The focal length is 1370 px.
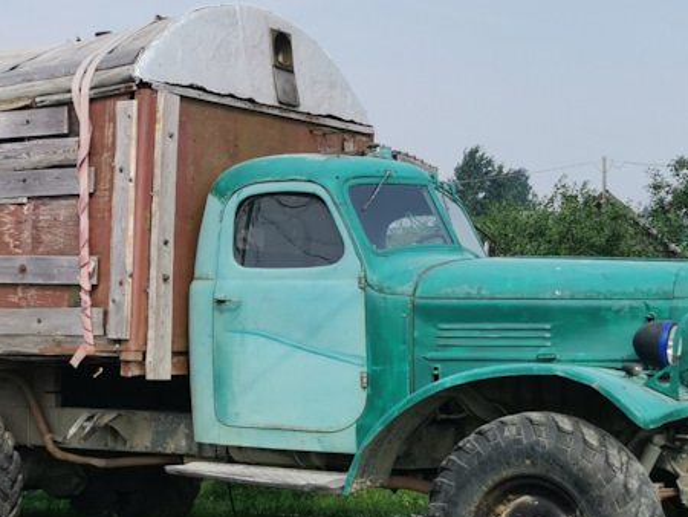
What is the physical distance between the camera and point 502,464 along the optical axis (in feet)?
23.3

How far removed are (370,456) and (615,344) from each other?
1.45 m

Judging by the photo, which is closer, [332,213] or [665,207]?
[332,213]

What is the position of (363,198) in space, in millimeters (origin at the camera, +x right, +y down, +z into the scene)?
(111, -360, 8262)

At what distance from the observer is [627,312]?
7.49 metres

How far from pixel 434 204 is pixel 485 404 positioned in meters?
1.55

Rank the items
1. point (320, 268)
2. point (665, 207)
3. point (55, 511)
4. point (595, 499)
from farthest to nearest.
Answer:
point (665, 207) → point (55, 511) → point (320, 268) → point (595, 499)

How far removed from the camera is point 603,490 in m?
6.84

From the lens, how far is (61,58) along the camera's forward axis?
8931 mm

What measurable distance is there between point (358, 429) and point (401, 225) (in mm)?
1325

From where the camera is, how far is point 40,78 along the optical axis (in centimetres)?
878

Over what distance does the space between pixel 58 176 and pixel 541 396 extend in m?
3.25

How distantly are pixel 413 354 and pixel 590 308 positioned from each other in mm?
1005

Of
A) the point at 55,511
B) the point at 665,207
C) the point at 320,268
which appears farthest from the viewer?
the point at 665,207

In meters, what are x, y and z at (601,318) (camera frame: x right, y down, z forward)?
(1.37, 0.32, 7.50)

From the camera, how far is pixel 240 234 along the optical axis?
8.34 m

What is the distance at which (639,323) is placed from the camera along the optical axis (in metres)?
7.47

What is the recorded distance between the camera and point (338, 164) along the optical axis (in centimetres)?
839

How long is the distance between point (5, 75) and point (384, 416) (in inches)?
140

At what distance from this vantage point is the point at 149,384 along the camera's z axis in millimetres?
9454

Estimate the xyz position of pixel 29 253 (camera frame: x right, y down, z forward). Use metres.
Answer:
(-2.00, -0.04, 8.63)

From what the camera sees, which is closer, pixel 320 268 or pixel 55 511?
pixel 320 268

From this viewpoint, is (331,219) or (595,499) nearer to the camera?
(595,499)
